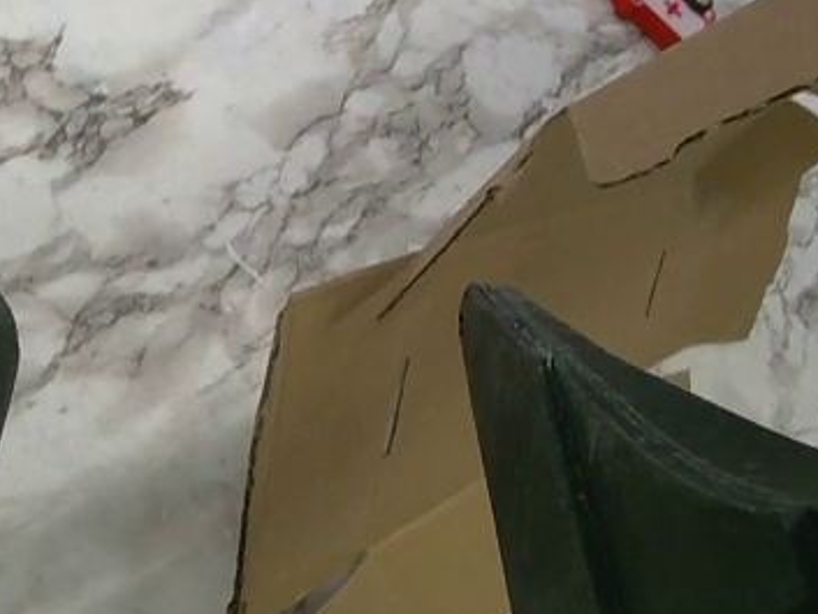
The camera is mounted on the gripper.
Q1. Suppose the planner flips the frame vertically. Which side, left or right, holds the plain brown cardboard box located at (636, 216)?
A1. right

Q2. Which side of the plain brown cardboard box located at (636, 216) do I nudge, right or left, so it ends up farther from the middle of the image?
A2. left

